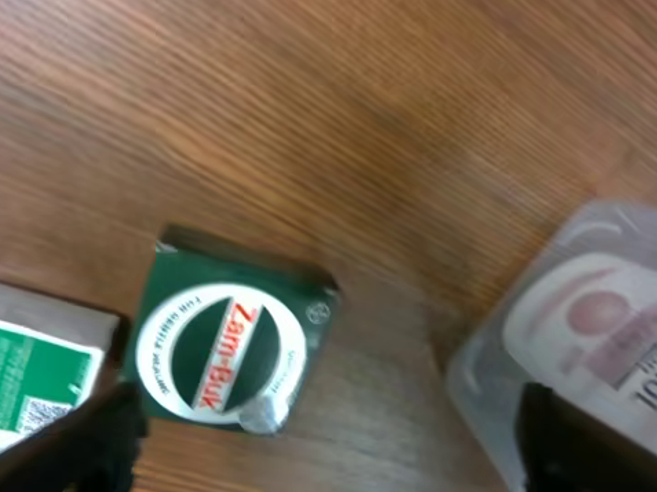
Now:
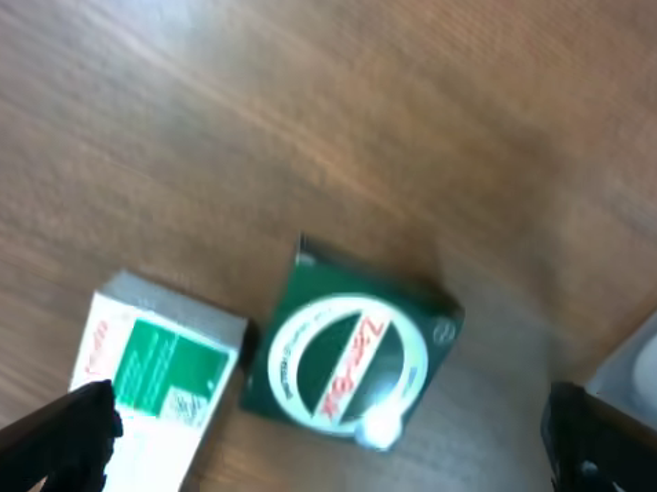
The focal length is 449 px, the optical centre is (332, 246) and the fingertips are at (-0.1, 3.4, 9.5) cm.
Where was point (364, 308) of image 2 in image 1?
[234, 295]
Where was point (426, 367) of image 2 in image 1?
[304, 348]
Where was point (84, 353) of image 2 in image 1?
out of view
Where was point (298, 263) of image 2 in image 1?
[159, 255]
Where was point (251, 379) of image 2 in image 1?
[122, 378]
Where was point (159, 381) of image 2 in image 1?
[13, 391]
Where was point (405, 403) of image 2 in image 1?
[287, 385]
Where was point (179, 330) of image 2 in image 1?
[32, 334]
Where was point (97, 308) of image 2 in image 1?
out of view
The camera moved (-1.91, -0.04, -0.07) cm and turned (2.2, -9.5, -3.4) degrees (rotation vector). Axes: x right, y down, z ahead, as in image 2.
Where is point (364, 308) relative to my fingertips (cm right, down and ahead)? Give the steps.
In image 1: (234, 295)
Lens distortion: small
With the camera's turn undone = (234, 295) rotated by (-2.2, 9.5, 3.4) degrees = (306, 308)
Shift in x = 306 - 364 = -58 px
Pixels from centre = 306 - 332 = -26 px
Depth = (focal length * move right - pixels from centre * move ahead) / shift = (449 * (-1.91) - (-26) * (-0.07)) / (-58) = (-857.59 - 1.82) / (-58) = -859.41 / (-58) = 14.8 cm
Right of the camera = (x - centre x) * depth / focal length = (364 - 332) * 14.8 / 449 = 1.1 cm
Down from the camera = (y - centre y) * depth / focal length = (308 - 246) * 14.8 / 449 = 2.0 cm
From the fingertips = (right, down, depth) - fingertips = (1.1, 2.0, 14.8) - (-0.1, 3.4, 9.5) = (1.2, -1.4, 5.3) cm
Would the fingertips close on that exact spot? no
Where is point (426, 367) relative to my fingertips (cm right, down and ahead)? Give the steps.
In image 1: (304, 348)
Lens distortion: small
With the camera's turn undone = (304, 348) rotated by (-2.2, 9.5, 3.4) degrees = (372, 367)
Shift in x = 372 - 426 = -54 px
Pixels from centre = 372 - 332 = 40 px
Depth = (focal length * move right - pixels from centre * move ahead) / shift = (449 * (-1.91) - 40 * (-0.07)) / (-54) = (-857.59 - (-2.8)) / (-54) = -854.79 / (-54) = 15.8 cm
Right of the camera = (x - centre x) * depth / focal length = (426 - 332) * 15.8 / 449 = 3.3 cm
Down from the camera = (y - centre y) * depth / focal length = (367 - 246) * 15.8 / 449 = 4.3 cm
From the fingertips = (right, down, depth) - fingertips = (3.3, 4.3, 15.8) - (-0.1, 3.4, 9.5) = (3.4, 0.9, 6.3) cm
Would the fingertips close on that exact spot? no
